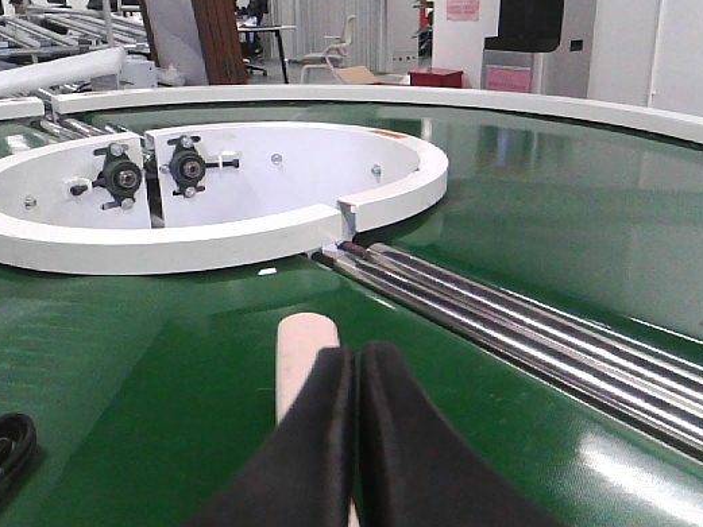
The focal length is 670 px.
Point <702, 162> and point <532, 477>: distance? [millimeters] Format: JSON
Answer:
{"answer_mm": 838}
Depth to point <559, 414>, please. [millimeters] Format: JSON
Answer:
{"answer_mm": 433}
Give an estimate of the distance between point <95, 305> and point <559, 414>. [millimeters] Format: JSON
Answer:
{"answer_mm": 391}
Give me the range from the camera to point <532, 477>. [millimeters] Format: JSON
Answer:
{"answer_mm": 378}
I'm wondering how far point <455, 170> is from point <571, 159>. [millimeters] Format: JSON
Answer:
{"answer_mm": 201}
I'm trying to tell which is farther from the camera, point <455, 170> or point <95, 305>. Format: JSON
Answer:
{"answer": "point <455, 170>"}
